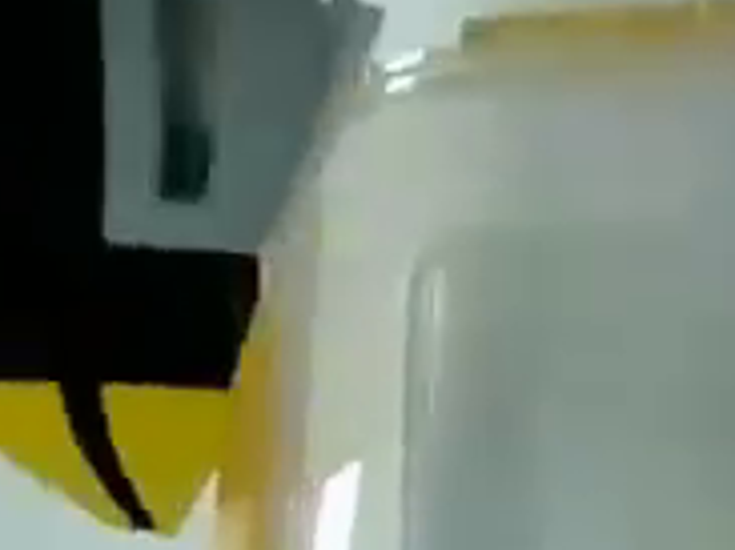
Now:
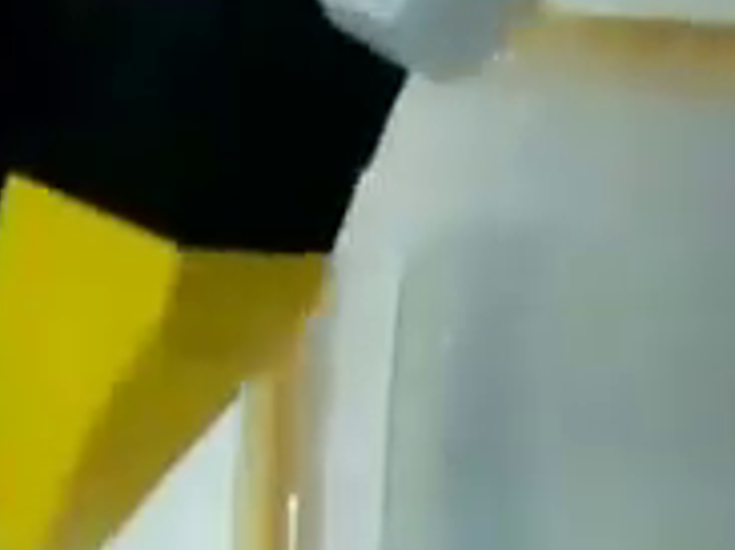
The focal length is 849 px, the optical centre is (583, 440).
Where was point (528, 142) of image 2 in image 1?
[493, 150]
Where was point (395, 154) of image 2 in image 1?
[369, 172]
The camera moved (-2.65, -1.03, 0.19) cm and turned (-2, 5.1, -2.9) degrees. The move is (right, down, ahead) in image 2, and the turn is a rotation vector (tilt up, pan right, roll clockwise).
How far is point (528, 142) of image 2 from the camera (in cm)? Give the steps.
Match in image 1: (493, 150)
Lens distortion: too large to triangulate
Depth by eye: about 22.5 cm
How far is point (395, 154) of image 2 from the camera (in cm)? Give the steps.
Match in image 1: (369, 172)
Lens distortion: too large to triangulate
Depth by eye: about 22.4 cm
